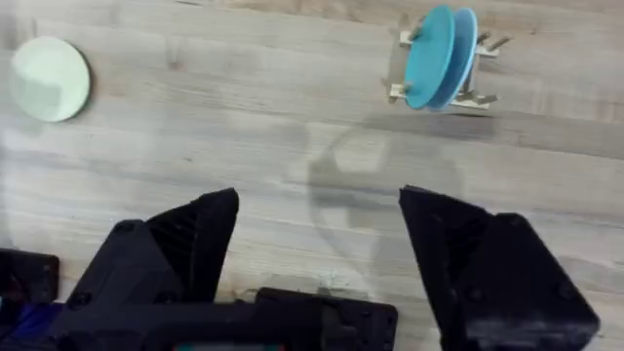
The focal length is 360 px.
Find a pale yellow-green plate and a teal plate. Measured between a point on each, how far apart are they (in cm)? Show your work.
Pale yellow-green plate: at (49, 74), depth ≈ 49.7 cm
Teal plate: at (432, 47), depth ≈ 40.1 cm
Difference in the image plane ≈ 50.3 cm
Depth difference = 49.7 − 40.1 = 9.6 cm
Distance = √(difference in the image plane² + depth difference²) = √(50.3² + 9.6²) = 51.2 cm
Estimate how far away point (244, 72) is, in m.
0.49
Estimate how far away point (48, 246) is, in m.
0.52
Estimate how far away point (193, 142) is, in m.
0.50
